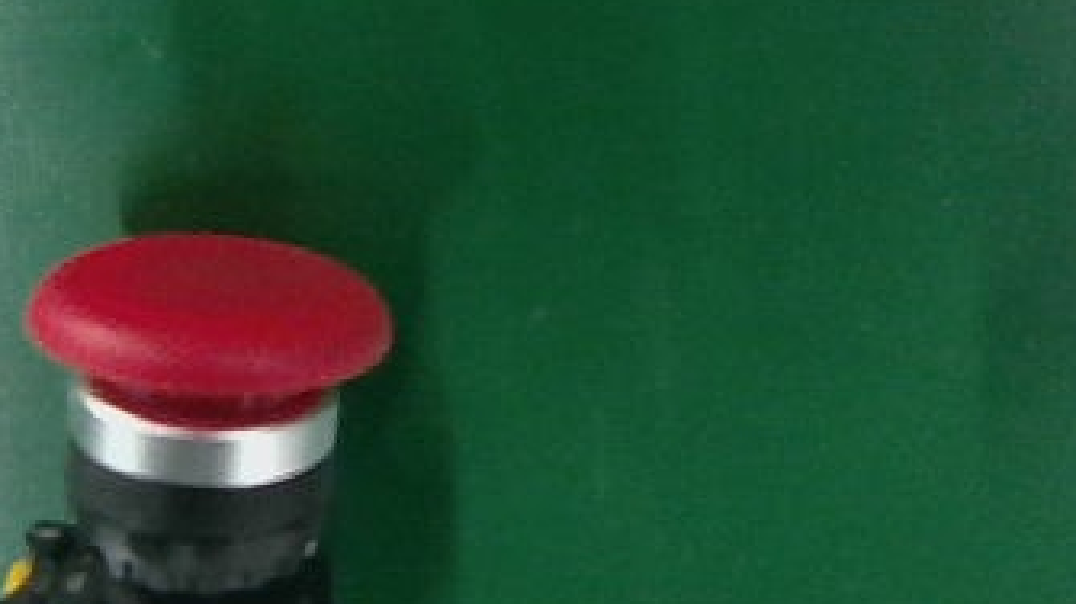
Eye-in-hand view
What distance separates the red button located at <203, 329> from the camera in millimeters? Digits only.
154

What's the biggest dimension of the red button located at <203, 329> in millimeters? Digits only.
39

